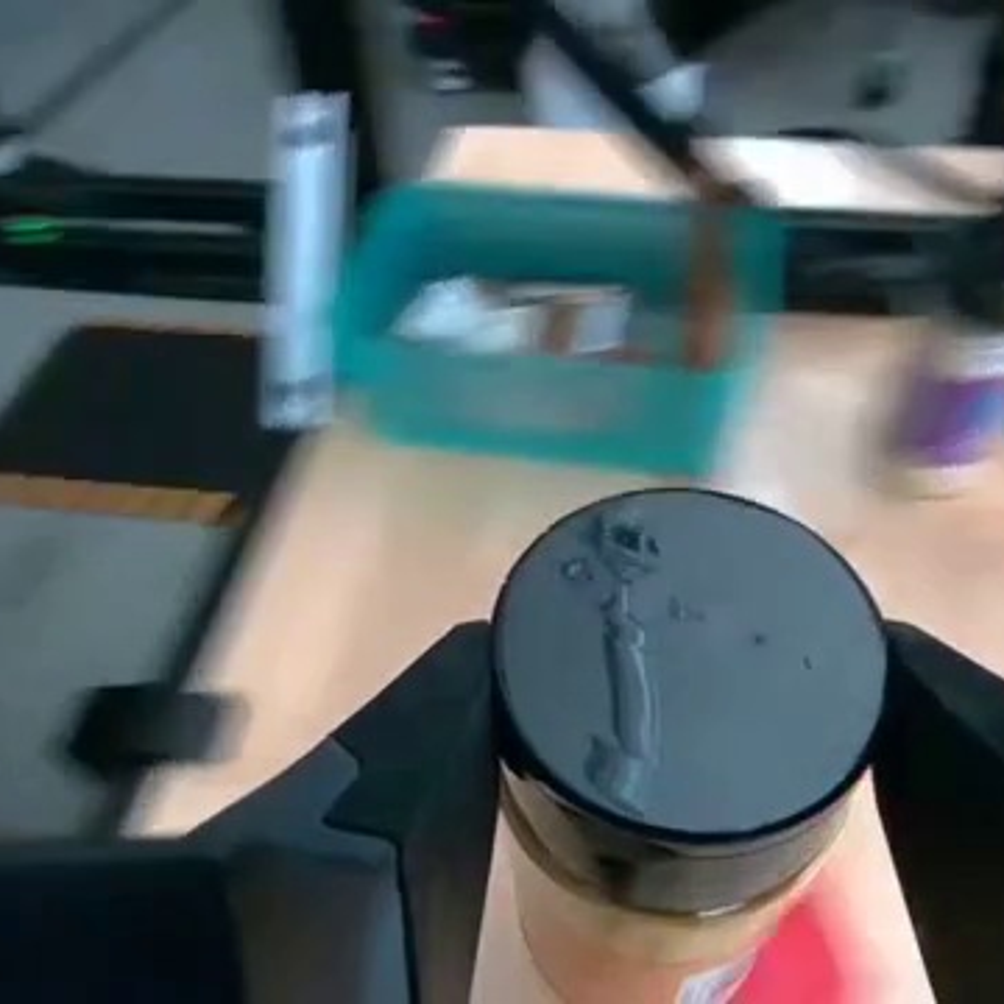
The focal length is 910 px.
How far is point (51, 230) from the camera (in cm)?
50.6
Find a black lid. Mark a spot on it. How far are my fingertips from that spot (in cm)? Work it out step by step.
Where the fingertips would meet: at (694, 660), depth ~ 10.9 cm
Black lid: at (690, 640), depth ~ 9.7 cm
Forward = object depth - fingertip depth = 9.7 - 10.9 = -1.2 cm
Right of the fingertips ~ -0.2 cm
Down from the fingertips ~ -0.4 cm
Straight-line distance = sqrt(forward**2 + right**2 + down**2) = sqrt((-1.2)**2 + (-0.2)**2 + (-0.4)**2) = 1.3 cm
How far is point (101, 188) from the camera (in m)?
0.52
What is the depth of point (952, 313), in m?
0.33
